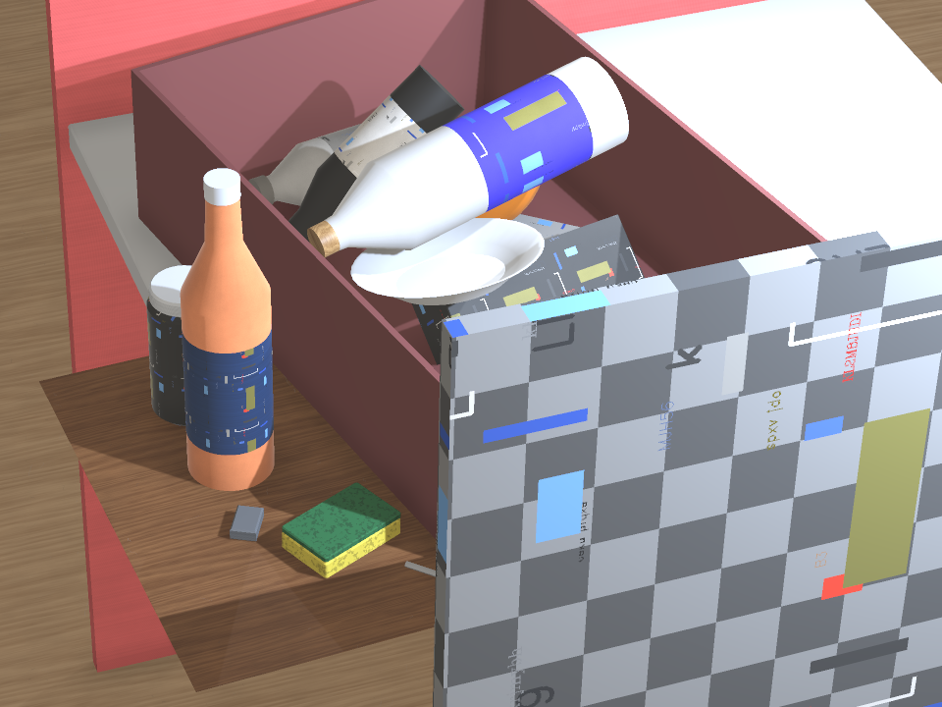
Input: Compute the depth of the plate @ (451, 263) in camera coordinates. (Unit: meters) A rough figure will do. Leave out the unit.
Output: 2.7
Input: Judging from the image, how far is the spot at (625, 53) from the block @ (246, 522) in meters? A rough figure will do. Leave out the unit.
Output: 0.9
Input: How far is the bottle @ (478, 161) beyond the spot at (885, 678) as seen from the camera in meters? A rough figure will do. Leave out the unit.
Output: 0.4
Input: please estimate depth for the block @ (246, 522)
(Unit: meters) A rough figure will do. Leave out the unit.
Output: 2.6
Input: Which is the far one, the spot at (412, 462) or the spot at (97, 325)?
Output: spot at (97, 325)
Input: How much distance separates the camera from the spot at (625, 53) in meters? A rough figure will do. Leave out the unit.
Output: 3.2
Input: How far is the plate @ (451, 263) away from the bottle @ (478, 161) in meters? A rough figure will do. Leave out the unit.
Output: 0.1
